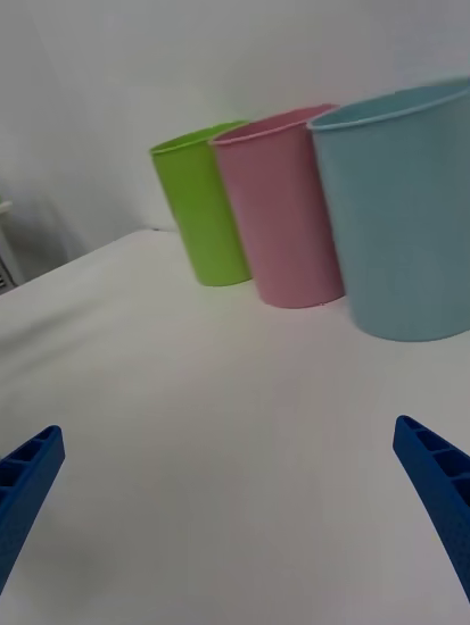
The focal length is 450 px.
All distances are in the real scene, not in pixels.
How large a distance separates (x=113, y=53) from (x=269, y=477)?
2.967 feet

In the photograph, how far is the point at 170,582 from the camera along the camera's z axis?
0.971ft

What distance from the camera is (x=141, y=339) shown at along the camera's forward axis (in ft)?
2.05

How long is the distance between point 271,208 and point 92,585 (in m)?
0.40

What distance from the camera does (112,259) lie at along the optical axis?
101.2 centimetres

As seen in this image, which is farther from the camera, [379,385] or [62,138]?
[62,138]

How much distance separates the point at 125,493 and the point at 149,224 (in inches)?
35.46

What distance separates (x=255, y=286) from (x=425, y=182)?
0.34 metres

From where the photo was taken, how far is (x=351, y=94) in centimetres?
55.9

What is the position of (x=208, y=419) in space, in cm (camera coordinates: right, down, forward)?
(-2.5, 10.4, 43.3)

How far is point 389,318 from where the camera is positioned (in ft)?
1.50

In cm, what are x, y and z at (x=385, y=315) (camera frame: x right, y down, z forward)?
(15.3, 0.3, 45.8)

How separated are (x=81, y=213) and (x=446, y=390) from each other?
142.1cm

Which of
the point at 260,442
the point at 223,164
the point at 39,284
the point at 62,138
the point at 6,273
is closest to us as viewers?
the point at 260,442

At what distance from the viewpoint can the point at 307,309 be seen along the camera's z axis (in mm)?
572

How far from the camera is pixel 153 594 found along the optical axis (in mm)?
291

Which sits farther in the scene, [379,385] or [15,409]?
[15,409]

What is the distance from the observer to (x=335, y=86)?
0.57 meters

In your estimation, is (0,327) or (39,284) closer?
(0,327)

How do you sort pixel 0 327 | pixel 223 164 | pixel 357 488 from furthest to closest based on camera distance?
pixel 0 327, pixel 223 164, pixel 357 488

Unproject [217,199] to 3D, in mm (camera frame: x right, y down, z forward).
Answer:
(-25, -162, 641)

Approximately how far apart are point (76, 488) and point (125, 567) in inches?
4.25

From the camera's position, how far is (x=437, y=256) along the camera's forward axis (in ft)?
1.34
